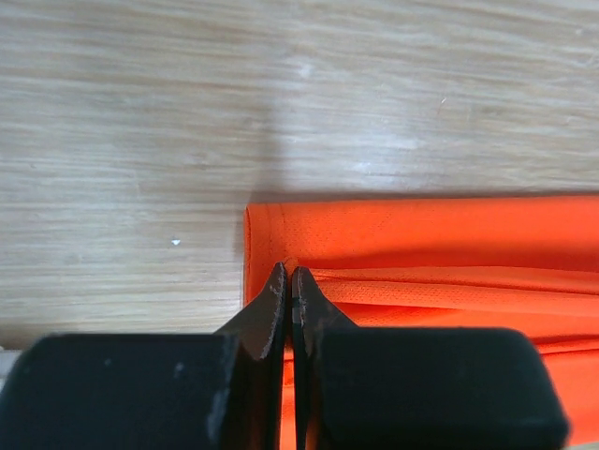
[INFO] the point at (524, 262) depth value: 0.212 meters
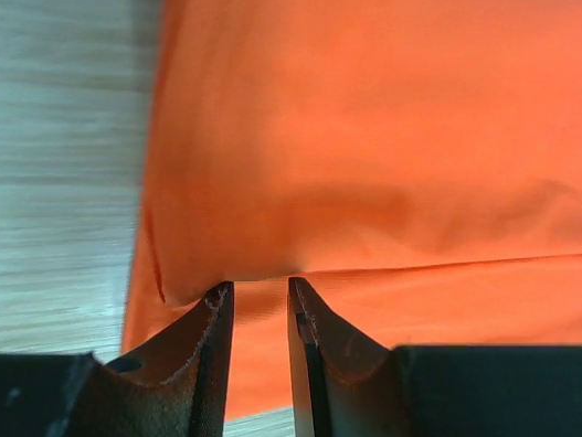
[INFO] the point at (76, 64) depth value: 0.105 meters
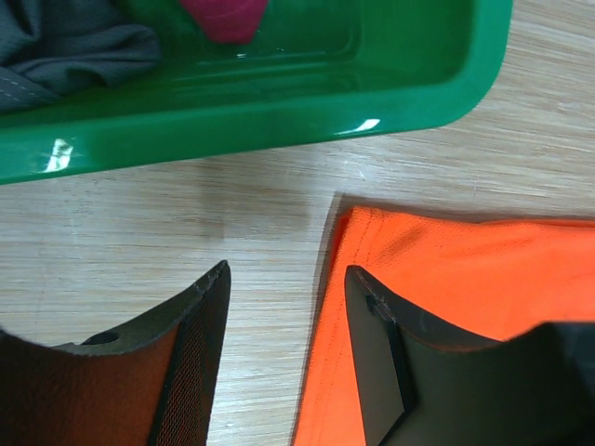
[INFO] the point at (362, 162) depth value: 0.165 meters
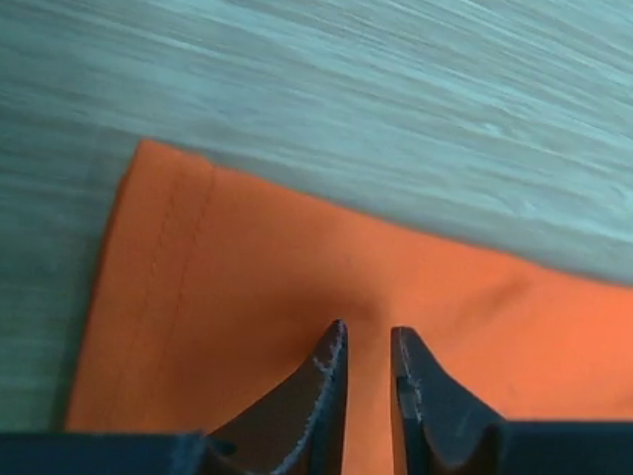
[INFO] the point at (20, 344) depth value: 0.131 meters
